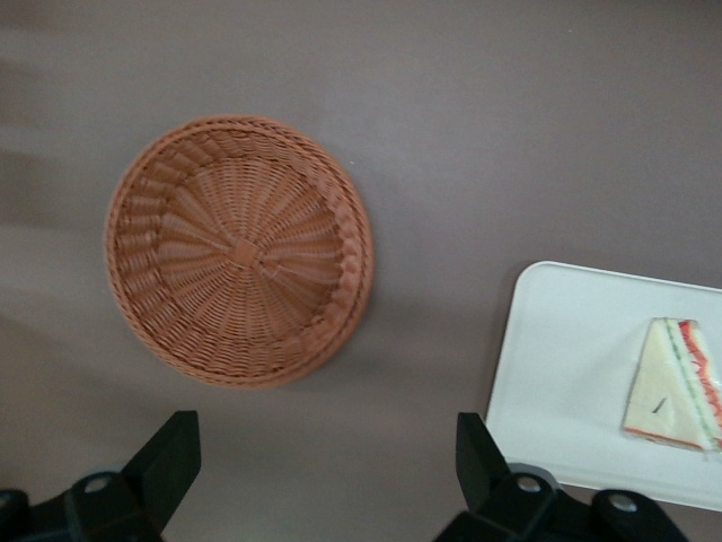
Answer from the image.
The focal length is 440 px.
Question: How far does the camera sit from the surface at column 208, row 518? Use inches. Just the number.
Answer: 22.7

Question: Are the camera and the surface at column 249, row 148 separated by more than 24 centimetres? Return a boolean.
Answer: True

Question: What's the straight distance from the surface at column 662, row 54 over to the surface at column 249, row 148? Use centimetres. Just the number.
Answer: 45.3

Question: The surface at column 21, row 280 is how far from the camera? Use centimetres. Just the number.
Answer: 54.0

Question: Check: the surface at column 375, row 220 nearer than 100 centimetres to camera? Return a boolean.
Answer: True

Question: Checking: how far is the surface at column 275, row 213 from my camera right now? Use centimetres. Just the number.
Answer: 49.5

